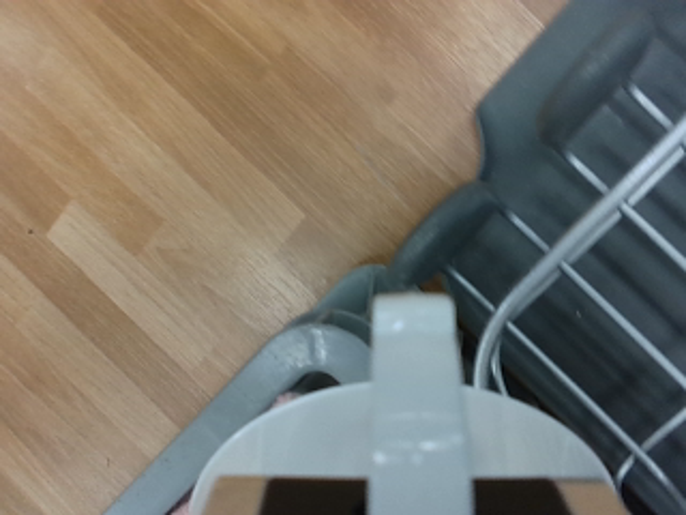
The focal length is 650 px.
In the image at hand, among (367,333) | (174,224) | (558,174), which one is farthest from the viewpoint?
(174,224)

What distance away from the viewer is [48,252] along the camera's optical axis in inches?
13.98

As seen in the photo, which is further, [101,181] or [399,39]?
[101,181]

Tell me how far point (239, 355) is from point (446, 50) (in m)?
0.182

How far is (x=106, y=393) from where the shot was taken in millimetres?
362

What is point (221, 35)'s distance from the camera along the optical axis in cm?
31.6

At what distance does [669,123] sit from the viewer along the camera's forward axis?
10.25 inches

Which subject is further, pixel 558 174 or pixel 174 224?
pixel 174 224

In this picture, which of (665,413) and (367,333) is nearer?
(367,333)

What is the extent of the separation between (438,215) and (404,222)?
143mm

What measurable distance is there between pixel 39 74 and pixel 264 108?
0.123m

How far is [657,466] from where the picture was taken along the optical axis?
0.905 ft

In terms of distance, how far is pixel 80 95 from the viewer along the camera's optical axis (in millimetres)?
336

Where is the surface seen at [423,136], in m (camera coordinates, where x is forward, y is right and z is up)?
(0.304, 0.032, 0.056)

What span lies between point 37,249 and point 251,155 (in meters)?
0.133

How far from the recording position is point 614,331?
0.897 feet

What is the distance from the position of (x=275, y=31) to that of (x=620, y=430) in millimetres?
231

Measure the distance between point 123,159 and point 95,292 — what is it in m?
0.074

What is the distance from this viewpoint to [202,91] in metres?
0.322

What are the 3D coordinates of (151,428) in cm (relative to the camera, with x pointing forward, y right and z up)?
(35.9, -11.1, -9.3)

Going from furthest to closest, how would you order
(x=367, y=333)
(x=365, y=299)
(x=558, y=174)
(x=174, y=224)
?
1. (x=174, y=224)
2. (x=365, y=299)
3. (x=558, y=174)
4. (x=367, y=333)

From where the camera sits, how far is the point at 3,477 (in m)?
0.386

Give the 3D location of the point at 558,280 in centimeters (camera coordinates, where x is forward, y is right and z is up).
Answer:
(27.6, 8.6, -1.0)
